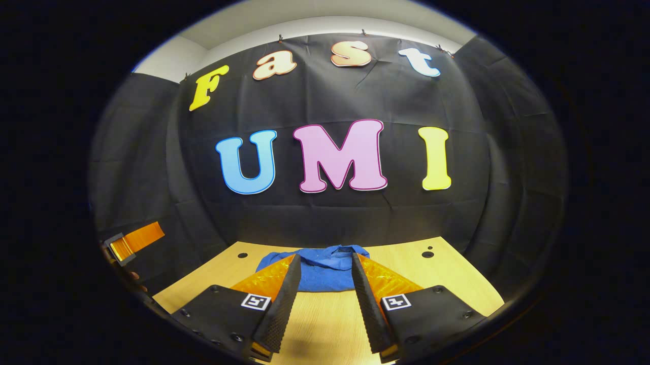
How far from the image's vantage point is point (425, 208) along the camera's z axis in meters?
0.618

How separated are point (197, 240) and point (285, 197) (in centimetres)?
68.3

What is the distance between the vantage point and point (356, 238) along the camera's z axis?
0.708m

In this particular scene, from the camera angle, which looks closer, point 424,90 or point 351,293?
point 351,293

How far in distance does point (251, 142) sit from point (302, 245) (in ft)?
2.023

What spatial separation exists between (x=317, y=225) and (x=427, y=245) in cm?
53.1

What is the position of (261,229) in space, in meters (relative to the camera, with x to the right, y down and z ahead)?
(-0.334, 0.254, 0.769)

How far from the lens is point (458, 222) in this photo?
1.976 feet

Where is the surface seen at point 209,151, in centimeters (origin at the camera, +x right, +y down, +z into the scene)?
(-59.7, -20.1, 66.2)

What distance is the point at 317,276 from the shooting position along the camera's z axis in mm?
517

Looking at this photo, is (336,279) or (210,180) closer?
(336,279)

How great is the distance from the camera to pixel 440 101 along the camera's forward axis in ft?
1.742

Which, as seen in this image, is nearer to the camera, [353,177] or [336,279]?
[336,279]

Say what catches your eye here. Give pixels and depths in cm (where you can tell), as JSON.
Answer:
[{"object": "tabletop", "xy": [447, 279]}, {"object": "garment", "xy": [325, 268], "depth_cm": 56.3}]

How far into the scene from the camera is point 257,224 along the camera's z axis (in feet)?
2.506

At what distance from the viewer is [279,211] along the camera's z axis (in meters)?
0.729

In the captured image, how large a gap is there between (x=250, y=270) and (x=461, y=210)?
40.32 inches

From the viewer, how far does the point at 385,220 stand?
2.170ft
